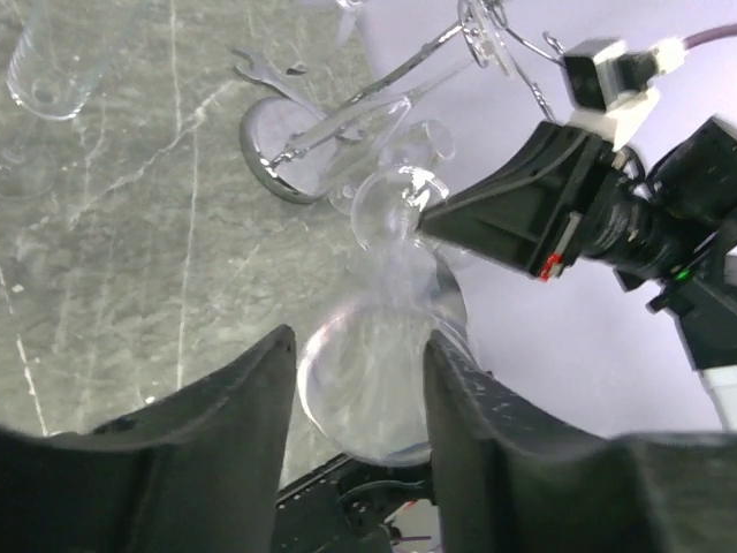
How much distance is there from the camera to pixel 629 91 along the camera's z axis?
1.036 ft

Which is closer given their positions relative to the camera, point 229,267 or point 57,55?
point 57,55

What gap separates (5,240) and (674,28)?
2.526 ft

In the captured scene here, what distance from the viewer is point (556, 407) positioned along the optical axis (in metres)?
0.786

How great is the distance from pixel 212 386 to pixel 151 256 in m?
0.442

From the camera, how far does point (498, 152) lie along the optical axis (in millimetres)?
791

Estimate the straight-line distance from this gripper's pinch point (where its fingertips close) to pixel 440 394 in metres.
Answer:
0.044

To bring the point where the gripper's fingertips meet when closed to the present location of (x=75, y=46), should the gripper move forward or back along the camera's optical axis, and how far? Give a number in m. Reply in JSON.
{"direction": "forward", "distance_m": 0.152}

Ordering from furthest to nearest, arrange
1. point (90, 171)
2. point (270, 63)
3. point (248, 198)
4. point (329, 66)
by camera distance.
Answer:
point (329, 66), point (270, 63), point (248, 198), point (90, 171)

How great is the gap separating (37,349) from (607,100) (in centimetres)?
46.5

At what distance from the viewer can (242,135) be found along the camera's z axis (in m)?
0.621

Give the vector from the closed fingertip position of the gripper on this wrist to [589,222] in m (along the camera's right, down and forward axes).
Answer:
(0.145, -0.053, 0.166)

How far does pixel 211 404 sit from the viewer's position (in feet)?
0.286

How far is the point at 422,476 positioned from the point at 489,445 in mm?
604

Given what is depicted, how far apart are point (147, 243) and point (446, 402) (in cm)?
46.5

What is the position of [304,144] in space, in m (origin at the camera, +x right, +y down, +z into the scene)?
(-0.083, -0.172, 0.653)

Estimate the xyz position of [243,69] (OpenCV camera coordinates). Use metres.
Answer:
(-0.163, -0.271, 0.655)

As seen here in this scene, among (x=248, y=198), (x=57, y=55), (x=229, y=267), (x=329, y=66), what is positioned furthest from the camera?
(x=329, y=66)

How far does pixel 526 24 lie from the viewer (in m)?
0.733

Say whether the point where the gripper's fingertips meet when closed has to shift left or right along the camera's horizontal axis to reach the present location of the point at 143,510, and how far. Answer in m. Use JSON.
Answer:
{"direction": "left", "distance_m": 0.023}

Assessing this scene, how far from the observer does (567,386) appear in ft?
2.525

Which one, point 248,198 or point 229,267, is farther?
point 248,198

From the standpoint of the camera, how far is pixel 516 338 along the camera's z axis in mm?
811

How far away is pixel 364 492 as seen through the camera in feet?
1.912

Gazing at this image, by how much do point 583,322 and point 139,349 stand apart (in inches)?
23.71

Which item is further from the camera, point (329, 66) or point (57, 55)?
point (329, 66)

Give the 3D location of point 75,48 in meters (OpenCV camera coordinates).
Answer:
(-0.177, -0.137, 0.302)
